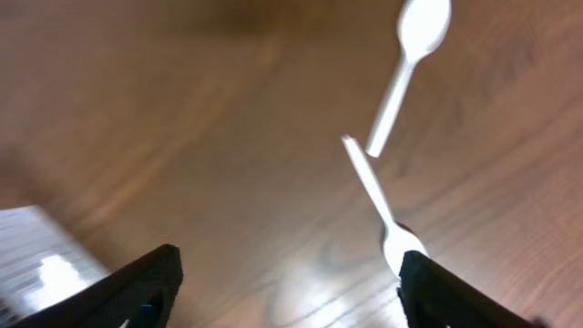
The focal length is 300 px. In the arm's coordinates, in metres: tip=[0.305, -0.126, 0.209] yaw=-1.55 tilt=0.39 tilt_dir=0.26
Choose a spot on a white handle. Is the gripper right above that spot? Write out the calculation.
White handle: pixel (385, 118)
Going straight down, the gripper lands at: (310, 185)
Offset right in the image ≈ 0.076 m
Offset up in the image ≈ 0.070 m
Image right, in the arm's axes = (cos(yaw), sin(yaw)) = (cos(-1.55), sin(-1.55)) = (0.021, -1.000)
Image up, in the arm's axes = (-sin(yaw), cos(yaw)) = (1.000, 0.021)
Move = offset right × image right + offset up × image up = 0.076 × (0.021, -1.000) + 0.070 × (1.000, 0.021) = (0.072, -0.075) m
Goal = tip + move = (0.305, -0.126) + (0.072, -0.075) = (0.377, -0.201) m
Distance to move = √(0.072² + (-0.075)²) = 0.104 m
Lined up (within 0.02 m)? 0.104 ≥ 0.02, so no
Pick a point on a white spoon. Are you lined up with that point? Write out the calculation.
White spoon: pixel (425, 14)
Going straight down, the gripper lands at: (310, 185)
Offset right in the image ≈ 0.113 m
Offset up in the image ≈ 0.173 m
Image right, in the arm's axes = (cos(yaw), sin(yaw)) = (cos(-1.55), sin(-1.55)) = (0.021, -1.000)
Image up, in the arm's axes = (-sin(yaw), cos(yaw)) = (1.000, 0.021)
Move = offset right × image right + offset up × image up = 0.113 × (0.021, -1.000) + 0.173 × (1.000, 0.021) = (0.175, -0.109) m
Goal = tip + move = (0.305, -0.126) + (0.175, -0.109) = (0.480, -0.235) m
Distance to move = √(0.175² + (-0.109)²) = 0.206 m
Lined up (within 0.02 m)? 0.206 ≥ 0.02, so no
